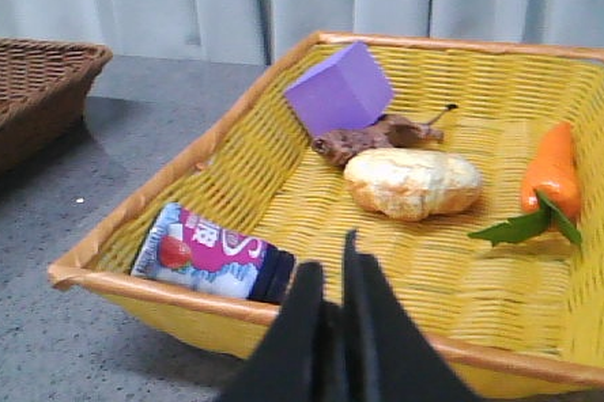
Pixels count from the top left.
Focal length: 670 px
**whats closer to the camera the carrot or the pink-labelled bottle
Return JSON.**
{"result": "pink-labelled bottle"}

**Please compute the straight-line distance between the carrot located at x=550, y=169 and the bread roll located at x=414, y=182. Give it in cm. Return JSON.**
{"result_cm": 9.7}

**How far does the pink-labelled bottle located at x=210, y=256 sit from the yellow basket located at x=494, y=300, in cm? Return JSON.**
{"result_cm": 17.1}

